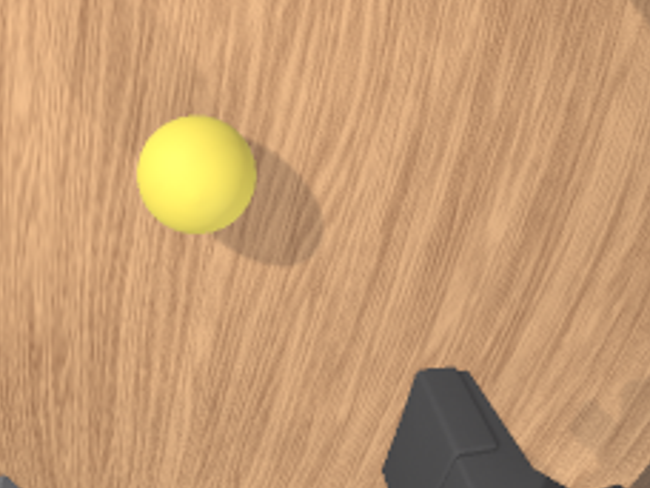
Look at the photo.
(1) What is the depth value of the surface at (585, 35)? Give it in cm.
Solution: Close to 28.7 cm.
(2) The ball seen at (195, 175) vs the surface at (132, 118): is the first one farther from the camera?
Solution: no
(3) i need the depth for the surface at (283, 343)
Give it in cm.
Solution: It's 34.3 cm away.
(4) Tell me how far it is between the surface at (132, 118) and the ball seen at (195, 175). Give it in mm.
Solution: Around 65 mm, point to point.
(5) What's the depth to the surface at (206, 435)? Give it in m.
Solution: Somewhere near 0.371 m.
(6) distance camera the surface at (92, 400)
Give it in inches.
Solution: Its depth is about 13.3 in.
